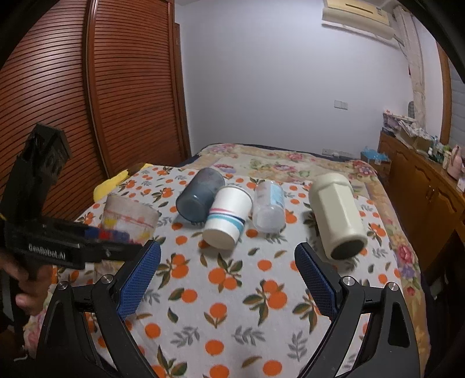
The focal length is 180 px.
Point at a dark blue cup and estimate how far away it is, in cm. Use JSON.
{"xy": [200, 198], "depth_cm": 30.2}
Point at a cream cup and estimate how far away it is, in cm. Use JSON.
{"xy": [337, 215], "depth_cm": 22.5}
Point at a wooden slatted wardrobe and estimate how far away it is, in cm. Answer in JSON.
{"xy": [86, 101], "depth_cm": 57.2}
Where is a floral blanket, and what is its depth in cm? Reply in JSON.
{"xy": [276, 165], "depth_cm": 116.5}
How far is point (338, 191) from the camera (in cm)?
25.1
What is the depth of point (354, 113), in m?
1.56
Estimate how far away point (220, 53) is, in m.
1.69
